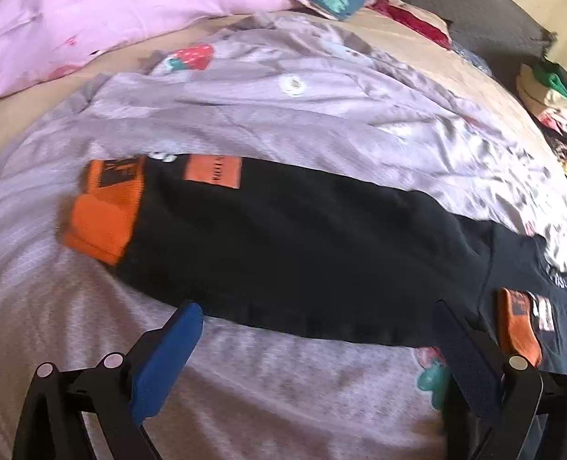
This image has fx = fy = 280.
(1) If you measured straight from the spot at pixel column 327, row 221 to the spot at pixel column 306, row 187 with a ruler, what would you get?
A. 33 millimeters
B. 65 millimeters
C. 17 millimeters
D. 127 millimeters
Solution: A
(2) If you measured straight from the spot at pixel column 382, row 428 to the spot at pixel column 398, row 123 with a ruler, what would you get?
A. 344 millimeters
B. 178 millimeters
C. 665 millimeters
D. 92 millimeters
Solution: A
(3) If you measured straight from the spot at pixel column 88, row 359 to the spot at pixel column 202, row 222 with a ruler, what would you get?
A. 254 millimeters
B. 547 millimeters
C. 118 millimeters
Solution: C
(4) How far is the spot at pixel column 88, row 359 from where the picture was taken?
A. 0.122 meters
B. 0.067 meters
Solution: A
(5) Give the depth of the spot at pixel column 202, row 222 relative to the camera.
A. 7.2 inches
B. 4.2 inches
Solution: A
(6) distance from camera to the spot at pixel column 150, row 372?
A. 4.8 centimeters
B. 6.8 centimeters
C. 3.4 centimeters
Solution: B
